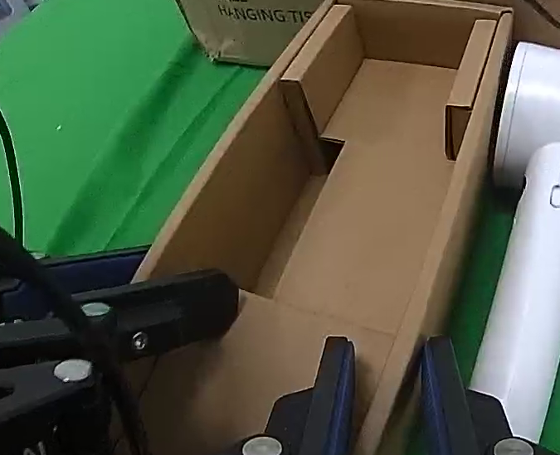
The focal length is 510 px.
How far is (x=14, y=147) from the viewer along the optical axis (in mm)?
343

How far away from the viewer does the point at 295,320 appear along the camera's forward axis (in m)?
0.141

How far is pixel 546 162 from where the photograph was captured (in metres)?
0.165

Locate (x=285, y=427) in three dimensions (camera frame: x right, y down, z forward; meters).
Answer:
(0.000, 0.038, 0.092)

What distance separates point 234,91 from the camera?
29.7 cm

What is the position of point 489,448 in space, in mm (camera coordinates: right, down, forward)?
(33, 37, 74)

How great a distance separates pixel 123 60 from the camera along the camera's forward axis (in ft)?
1.179

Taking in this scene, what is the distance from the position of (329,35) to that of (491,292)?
0.125 metres

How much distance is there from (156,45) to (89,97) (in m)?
0.063

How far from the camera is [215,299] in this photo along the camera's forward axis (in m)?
0.140

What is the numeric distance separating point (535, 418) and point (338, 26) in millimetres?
172

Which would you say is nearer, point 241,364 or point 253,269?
point 241,364

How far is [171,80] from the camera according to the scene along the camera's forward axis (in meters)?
0.323

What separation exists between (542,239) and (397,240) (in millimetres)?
51

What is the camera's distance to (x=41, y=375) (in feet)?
0.257

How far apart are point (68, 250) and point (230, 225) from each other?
0.128m

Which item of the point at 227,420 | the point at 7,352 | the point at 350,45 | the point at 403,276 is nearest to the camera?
the point at 7,352

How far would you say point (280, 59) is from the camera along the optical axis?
199 mm

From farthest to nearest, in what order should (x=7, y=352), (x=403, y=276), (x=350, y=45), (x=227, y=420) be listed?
(x=350, y=45)
(x=403, y=276)
(x=227, y=420)
(x=7, y=352)

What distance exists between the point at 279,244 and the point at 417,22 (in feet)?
0.374

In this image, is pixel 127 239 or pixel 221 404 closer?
pixel 221 404

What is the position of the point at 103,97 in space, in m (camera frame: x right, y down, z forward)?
(-0.128, -0.089, 0.339)

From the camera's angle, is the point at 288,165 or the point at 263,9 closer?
the point at 288,165
